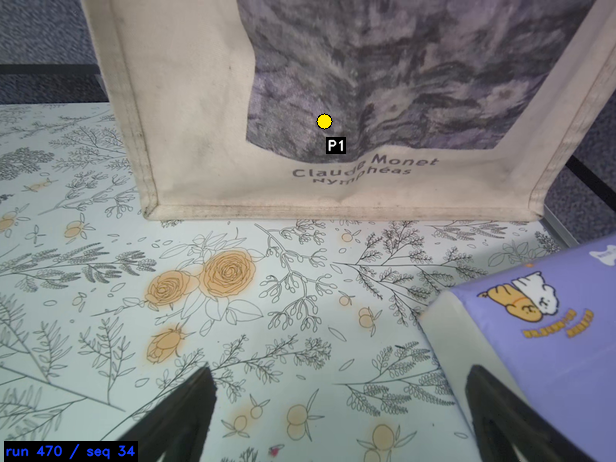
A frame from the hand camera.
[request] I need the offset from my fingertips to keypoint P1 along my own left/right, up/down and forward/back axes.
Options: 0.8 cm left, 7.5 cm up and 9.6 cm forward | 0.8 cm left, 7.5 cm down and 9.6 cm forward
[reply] 0.8 cm left, 7.5 cm up and 9.6 cm forward
